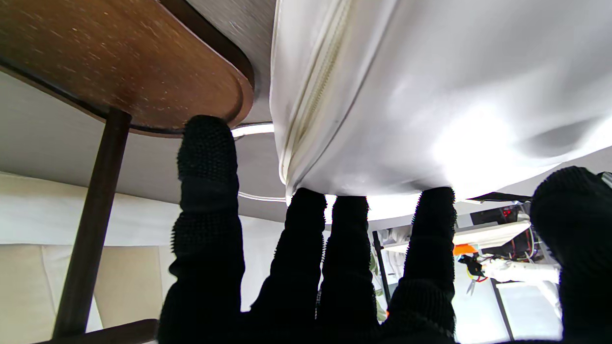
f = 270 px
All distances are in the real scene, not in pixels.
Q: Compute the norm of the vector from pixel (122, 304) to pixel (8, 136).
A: Around 8.7 in.
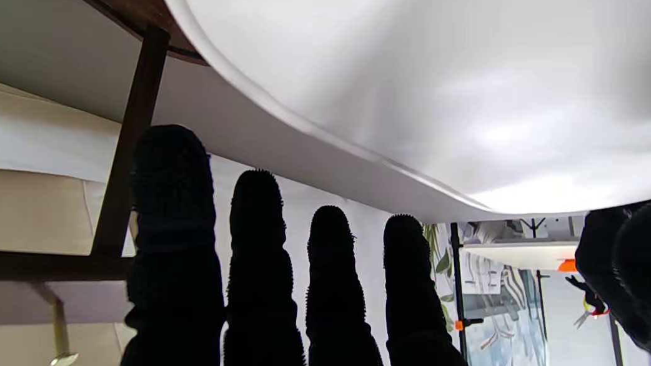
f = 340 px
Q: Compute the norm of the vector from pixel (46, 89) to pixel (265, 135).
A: Around 8.1 in.
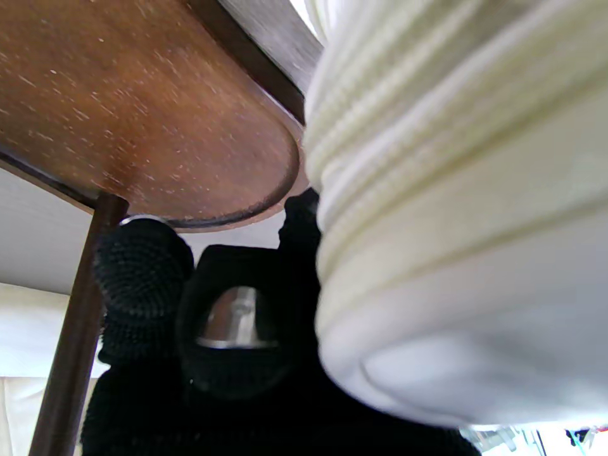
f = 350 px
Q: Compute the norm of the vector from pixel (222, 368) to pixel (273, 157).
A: Around 3.9 in.
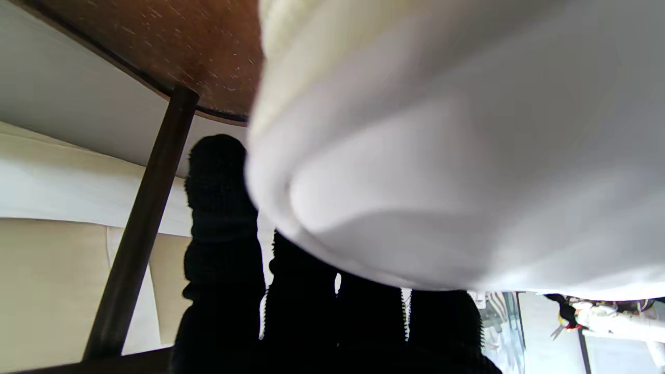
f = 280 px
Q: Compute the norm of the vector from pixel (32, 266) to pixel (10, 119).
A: Around 5.0 in.
